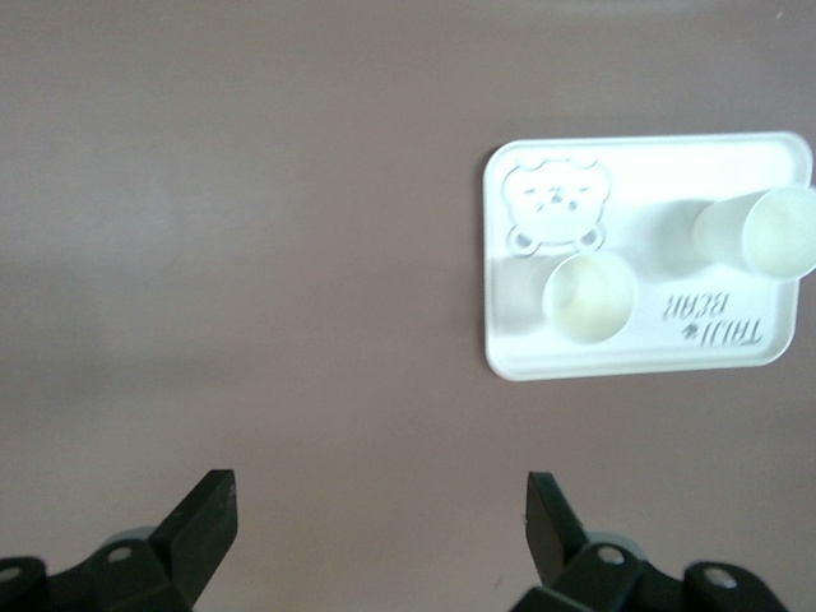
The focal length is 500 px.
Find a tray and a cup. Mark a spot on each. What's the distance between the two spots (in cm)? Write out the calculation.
Tray: pixel (633, 191), depth ≈ 46.0 cm
Cup: pixel (760, 232), depth ≈ 40.9 cm
Difference in the image plane ≈ 9.6 cm
Depth difference = 46.0 - 40.9 = 5.1 cm
Distance = √(difference in the image plane² + depth difference²) = √(9.6² + 5.1²) = 10.9 cm
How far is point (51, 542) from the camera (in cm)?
49.3
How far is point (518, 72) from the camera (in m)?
0.437
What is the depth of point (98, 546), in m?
0.496
